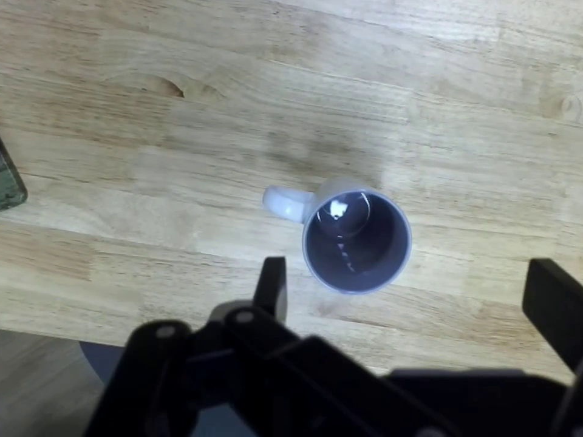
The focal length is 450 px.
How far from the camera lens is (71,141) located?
0.45 m

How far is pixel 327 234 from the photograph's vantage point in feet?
1.46

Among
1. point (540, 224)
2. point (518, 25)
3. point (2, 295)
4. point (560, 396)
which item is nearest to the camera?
point (560, 396)

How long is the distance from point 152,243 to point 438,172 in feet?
1.00

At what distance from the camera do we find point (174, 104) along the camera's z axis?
44.1 cm

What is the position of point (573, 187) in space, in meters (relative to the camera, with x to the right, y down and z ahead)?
(0.298, -0.032, 0.450)

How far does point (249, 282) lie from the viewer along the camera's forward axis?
1.580ft

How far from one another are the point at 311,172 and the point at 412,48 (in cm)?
15.5

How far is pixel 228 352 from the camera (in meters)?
0.11

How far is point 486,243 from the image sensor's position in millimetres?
466

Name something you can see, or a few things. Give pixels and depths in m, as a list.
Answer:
- mug [357, 242]: 0.438 m

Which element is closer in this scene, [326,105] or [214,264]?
[326,105]

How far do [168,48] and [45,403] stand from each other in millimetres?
1245

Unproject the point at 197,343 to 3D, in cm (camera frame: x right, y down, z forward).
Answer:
(-2.4, 3.2, 11.5)

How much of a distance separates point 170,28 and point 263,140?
0.13 metres

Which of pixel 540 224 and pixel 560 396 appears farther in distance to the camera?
pixel 540 224

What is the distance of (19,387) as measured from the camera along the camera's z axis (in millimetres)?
1291

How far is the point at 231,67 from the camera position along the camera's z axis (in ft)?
1.42
